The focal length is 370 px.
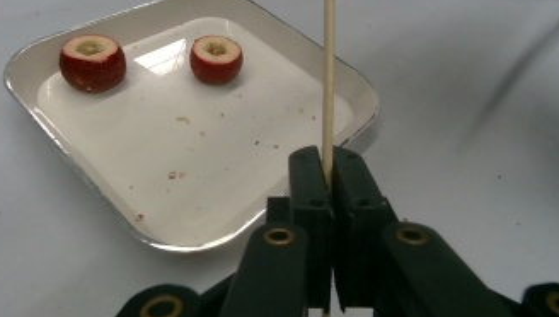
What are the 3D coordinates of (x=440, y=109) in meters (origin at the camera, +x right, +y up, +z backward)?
(0.104, 0.031, -0.237)

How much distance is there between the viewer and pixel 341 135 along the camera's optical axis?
204 mm

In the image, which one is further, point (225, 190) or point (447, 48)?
point (447, 48)

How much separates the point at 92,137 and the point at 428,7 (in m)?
0.294

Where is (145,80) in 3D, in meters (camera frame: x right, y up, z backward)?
(-0.075, 0.043, -0.205)

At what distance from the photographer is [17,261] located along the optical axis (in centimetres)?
13.9

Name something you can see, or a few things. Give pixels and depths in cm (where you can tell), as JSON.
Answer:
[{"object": "thin wooden skewer", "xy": [328, 62]}, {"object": "tray", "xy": [203, 176], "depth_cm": 17.3}]

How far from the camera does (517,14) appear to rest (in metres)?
0.345

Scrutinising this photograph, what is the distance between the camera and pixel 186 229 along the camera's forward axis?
0.512 ft

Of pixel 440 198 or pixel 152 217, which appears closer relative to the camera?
pixel 152 217

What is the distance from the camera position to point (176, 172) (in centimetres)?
17.2

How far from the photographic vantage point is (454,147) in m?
0.217

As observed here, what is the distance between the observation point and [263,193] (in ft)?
0.560

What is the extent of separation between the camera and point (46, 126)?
0.171m

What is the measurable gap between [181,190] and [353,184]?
10.5 cm

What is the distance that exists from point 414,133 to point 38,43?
211 millimetres

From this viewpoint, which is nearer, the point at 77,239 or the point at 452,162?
the point at 77,239

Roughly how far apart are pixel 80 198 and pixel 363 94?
6.08 inches
